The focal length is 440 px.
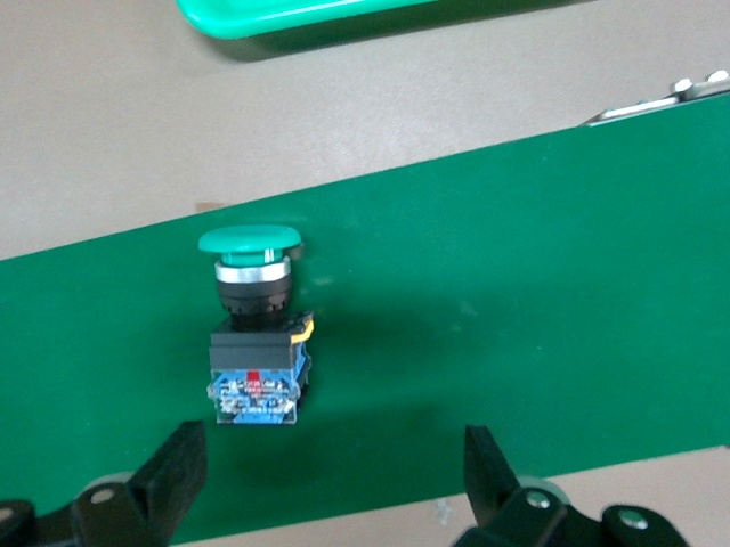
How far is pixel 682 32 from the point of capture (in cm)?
24.0

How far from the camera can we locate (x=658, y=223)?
184 mm

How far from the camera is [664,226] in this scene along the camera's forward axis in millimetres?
184

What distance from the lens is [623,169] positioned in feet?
0.597

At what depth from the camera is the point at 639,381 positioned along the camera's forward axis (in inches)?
7.45

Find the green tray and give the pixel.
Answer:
(297, 15)

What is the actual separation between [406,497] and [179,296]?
0.135 metres

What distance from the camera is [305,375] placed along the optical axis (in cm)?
18.5

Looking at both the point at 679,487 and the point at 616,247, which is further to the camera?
the point at 679,487

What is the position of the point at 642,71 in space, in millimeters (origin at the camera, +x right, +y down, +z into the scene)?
(153, -114, 243)

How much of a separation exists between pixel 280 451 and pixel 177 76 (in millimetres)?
216

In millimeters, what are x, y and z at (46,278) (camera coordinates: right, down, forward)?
(-144, 1, 195)

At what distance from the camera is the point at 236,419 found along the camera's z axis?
0.565 feet

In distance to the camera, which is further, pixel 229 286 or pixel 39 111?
pixel 39 111

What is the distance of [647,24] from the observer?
0.788 ft

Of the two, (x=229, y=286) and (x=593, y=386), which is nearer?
(x=229, y=286)

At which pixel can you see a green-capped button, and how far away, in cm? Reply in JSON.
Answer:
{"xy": [252, 331], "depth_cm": 16.6}

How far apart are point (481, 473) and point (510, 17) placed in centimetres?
23.8

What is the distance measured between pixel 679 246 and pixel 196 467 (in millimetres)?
205
